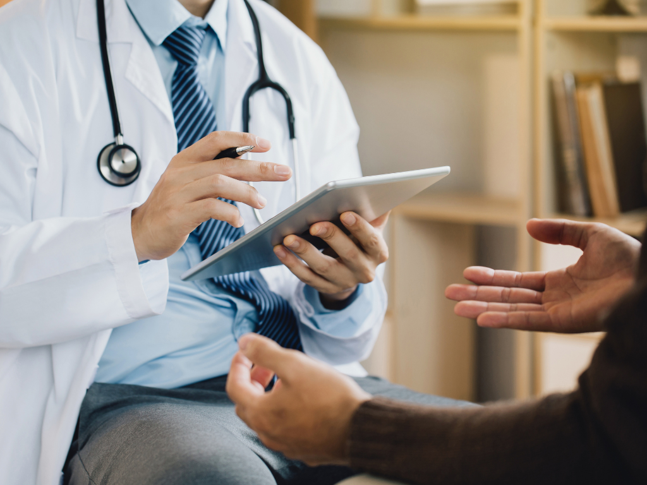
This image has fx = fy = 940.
Operator: With the necktie knot at (186, 44) as zero, what's the depth of the book at (568, 146)?
(1) 338 millimeters
(2) 162 millimeters
Robot: (1) 338 millimeters
Operator: With the stethoscope chest piece at (118, 164) as zero, what's the depth of point (560, 86)?
(1) 197 millimeters
(2) 381 millimeters
Robot: (2) 381 millimeters
Operator: The white tablet computer at (316, 211) — depth?
(1) 1302 millimeters
(2) 401 millimeters
(3) 879 millimeters
(4) 594 millimeters
Robot: (3) 879 millimeters
Operator: Estimate depth: the lab coat sleeve cuff at (133, 274).
(1) 1673 millimeters
(2) 2972 millimeters
(3) 942 millimeters
Robot: (3) 942 millimeters
Operator: How much farther into the scene does the black pen at (234, 152) lie than point (296, 406)?
(1) 85 millimeters
(2) 143 millimeters
Robot: (2) 143 millimeters
